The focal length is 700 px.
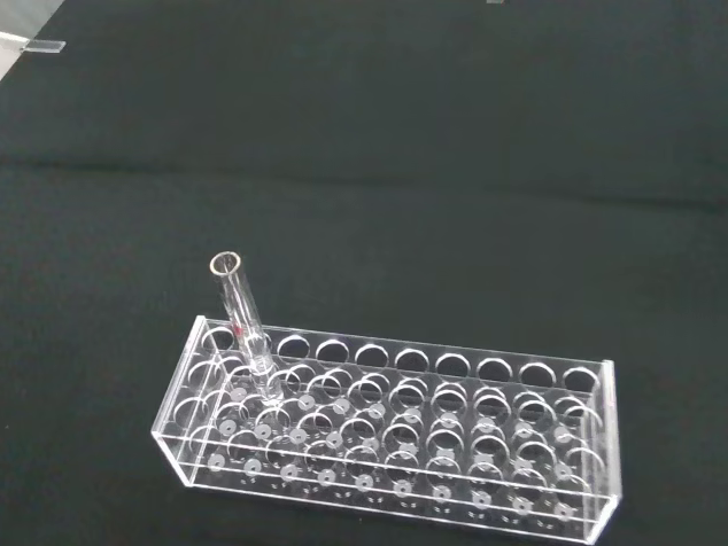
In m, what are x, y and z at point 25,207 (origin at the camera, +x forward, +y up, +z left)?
(0.610, 0.057, 0.291)

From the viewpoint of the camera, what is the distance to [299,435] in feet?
1.497

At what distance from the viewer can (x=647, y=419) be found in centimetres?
45.6

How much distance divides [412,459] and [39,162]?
442 mm

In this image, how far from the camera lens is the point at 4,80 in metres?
0.729

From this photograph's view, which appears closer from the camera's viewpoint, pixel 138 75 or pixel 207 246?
pixel 207 246

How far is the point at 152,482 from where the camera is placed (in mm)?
446

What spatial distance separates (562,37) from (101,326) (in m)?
0.529

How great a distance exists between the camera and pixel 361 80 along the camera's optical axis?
2.294 feet

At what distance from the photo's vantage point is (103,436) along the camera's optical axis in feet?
1.537

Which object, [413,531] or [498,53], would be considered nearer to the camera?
[413,531]

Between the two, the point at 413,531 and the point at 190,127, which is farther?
the point at 190,127

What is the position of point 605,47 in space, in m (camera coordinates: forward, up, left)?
(0.712, 0.228, -0.243)

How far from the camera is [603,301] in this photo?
516 millimetres

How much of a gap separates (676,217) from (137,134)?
1.579 ft

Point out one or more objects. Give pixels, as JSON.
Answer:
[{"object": "clear glass test tube", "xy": [242, 321]}]

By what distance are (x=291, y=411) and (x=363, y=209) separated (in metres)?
0.196

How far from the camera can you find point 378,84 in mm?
695
